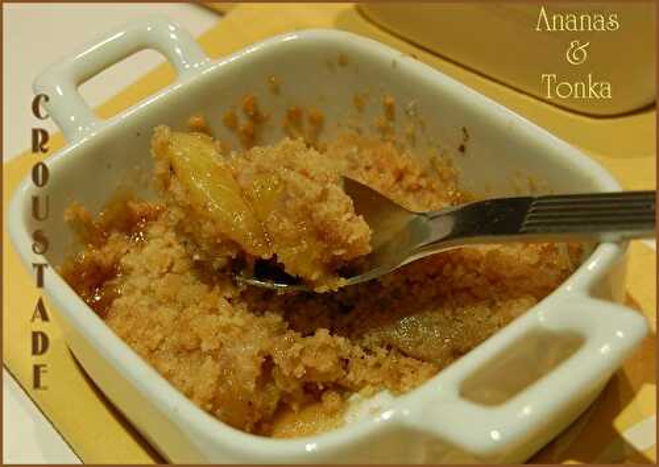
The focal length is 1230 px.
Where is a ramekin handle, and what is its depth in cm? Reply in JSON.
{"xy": [542, 393], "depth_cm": 20.1}
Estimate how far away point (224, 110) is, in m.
0.28
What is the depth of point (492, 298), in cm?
25.1
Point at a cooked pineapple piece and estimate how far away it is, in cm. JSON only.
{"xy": [211, 187], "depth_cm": 24.8}
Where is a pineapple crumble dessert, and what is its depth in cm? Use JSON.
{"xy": [309, 240], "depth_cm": 24.4}
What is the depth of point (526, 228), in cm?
22.7
